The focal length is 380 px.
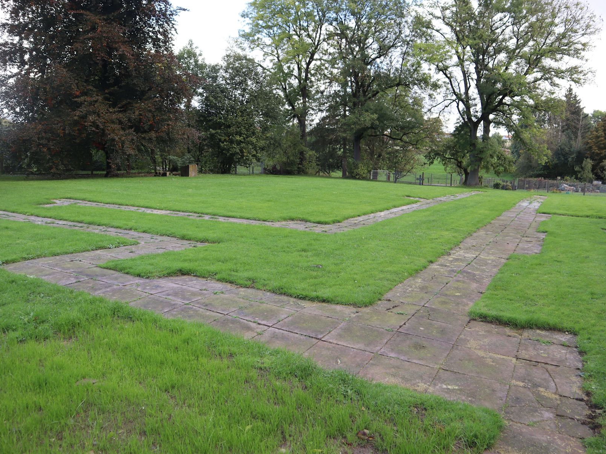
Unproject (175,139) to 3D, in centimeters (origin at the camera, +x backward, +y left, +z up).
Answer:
(-2269, 761, 521)

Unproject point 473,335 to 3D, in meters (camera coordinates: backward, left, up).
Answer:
(-3.46, -1.55, -0.98)

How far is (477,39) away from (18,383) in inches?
1306

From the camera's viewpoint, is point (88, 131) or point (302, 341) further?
point (88, 131)

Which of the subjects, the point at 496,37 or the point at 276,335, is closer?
the point at 276,335

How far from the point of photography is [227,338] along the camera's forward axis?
124 inches

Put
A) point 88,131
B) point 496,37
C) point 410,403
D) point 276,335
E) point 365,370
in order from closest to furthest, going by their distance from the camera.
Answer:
point 410,403 → point 365,370 → point 276,335 → point 88,131 → point 496,37

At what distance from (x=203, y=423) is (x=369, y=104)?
3144 centimetres

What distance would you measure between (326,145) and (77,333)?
35.2 m

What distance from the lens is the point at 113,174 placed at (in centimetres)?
2316

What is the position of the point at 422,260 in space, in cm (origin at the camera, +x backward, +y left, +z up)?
(-600, -188, -53)

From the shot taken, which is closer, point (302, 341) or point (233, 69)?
point (302, 341)

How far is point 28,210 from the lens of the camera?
9976 millimetres

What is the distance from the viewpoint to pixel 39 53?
1956 cm

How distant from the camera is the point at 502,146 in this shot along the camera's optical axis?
147 ft

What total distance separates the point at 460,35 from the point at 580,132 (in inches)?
1537

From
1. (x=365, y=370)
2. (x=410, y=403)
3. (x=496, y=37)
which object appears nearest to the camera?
(x=410, y=403)

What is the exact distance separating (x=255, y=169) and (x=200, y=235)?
108ft

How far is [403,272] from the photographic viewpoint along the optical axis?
5.30 m

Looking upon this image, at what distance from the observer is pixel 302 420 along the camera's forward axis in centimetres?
218

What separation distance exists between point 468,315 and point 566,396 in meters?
1.41

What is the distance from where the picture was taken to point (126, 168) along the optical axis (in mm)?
25671

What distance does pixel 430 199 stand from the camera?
16.6 meters
